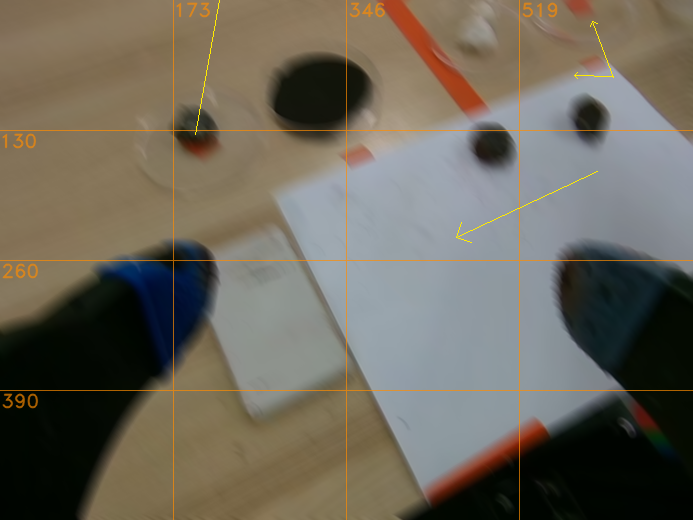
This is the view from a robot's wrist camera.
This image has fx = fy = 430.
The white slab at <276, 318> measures 6 cm across.
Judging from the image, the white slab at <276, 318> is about 10 cm long.
